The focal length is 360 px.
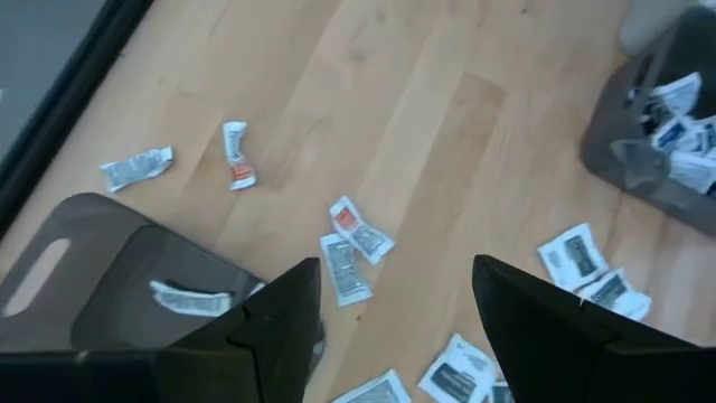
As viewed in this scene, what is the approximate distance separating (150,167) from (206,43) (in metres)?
0.13

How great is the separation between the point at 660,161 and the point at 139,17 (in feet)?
1.55

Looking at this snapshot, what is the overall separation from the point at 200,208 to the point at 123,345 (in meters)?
0.12

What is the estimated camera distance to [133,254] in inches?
11.89

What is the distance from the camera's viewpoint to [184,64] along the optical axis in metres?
0.33

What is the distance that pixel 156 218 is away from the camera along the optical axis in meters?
0.31

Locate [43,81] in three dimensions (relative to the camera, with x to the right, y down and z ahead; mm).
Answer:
(-281, -110, 317)

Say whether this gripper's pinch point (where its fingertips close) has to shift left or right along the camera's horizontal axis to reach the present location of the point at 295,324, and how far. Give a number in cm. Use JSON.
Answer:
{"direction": "left", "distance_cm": 2.4}

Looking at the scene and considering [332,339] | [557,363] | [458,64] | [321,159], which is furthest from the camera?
[458,64]

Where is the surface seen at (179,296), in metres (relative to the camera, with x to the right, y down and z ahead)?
(-0.147, 0.074, 0.292)

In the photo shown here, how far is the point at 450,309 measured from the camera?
31.6 centimetres

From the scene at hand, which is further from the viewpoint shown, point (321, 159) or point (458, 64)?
point (458, 64)

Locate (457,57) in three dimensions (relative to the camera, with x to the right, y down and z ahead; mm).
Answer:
(95, -146, 357)

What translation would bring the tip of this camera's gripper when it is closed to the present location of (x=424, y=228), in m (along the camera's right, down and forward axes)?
(0.047, 0.002, 0.216)

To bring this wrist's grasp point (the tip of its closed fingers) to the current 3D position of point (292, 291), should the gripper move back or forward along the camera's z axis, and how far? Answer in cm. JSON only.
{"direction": "back", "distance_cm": 2.9}

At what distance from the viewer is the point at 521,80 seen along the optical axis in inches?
14.11

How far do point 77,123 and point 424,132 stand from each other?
311 millimetres

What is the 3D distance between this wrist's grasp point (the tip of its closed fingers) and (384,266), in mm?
211

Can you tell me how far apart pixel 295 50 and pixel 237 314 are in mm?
324

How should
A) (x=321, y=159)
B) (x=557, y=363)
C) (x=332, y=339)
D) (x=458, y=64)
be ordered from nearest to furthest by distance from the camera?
1. (x=557, y=363)
2. (x=332, y=339)
3. (x=321, y=159)
4. (x=458, y=64)

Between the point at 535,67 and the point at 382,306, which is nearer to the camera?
the point at 382,306

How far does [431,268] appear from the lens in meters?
0.32

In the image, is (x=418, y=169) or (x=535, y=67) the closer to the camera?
(x=418, y=169)

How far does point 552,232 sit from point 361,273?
0.18 m

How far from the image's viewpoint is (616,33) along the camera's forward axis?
1.233 feet

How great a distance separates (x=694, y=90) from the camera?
0.32 metres

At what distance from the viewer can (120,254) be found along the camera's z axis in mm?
301
